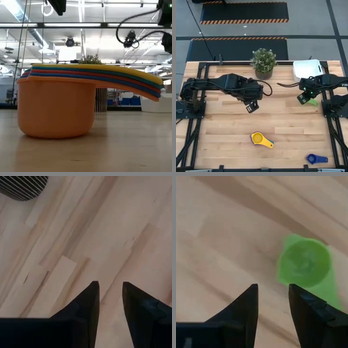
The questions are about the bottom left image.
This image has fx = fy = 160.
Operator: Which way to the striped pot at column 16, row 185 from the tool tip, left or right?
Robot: left
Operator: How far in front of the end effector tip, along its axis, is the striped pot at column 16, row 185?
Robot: 9.2 in
